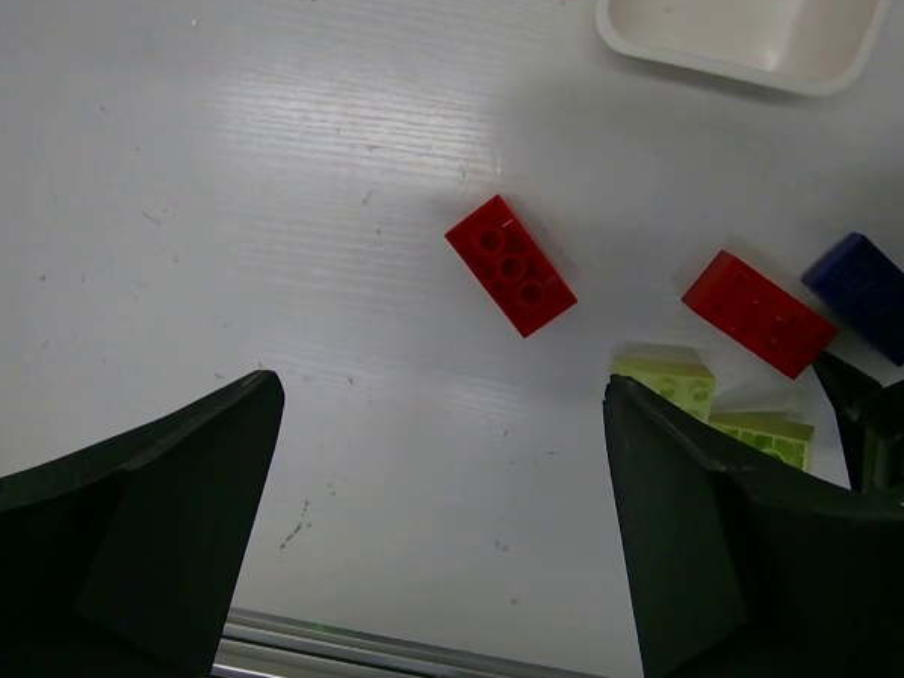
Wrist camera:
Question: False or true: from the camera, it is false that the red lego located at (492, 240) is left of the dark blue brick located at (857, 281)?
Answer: False.

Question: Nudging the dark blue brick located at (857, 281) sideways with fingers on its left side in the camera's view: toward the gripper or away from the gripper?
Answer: Away from the gripper.

